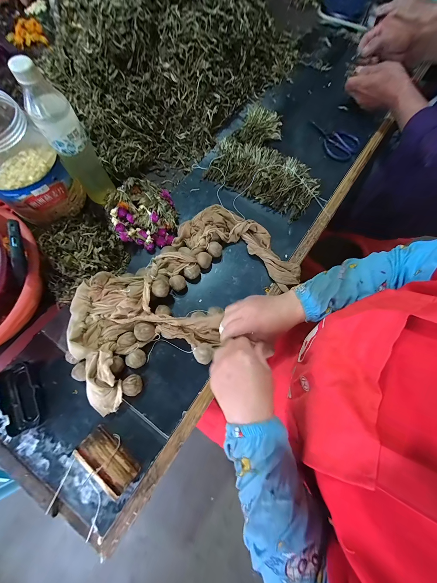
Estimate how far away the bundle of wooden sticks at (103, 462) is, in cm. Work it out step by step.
Edge pixels: (87, 436), (130, 484)
True size across the view: about 10.0 cm
Size in pixels = sqrt((130 - 87)^2 + (484 - 436)^2) = 64 px
Focal length: about 210 px
Depth = focal length * true size / size in pixels = 210 * 10.0 / 64 = 32.8 cm
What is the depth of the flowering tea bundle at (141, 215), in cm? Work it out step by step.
Edge pixels: (149, 180), (149, 252)
True size across the view: about 15.1 cm
Size in pixels = 252 - 180 = 72 px
Depth = focal length * true size / size in pixels = 210 * 15.1 / 72 = 44.0 cm
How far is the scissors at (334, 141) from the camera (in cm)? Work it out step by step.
Edge pixels: (310, 124), (359, 141)
True size across the view: about 13.7 cm
Size in pixels = sqrt((359 - 310)^2 + (141 - 124)^2) = 52 px
Depth = focal length * true size / size in pixels = 210 * 13.7 / 52 = 55.3 cm
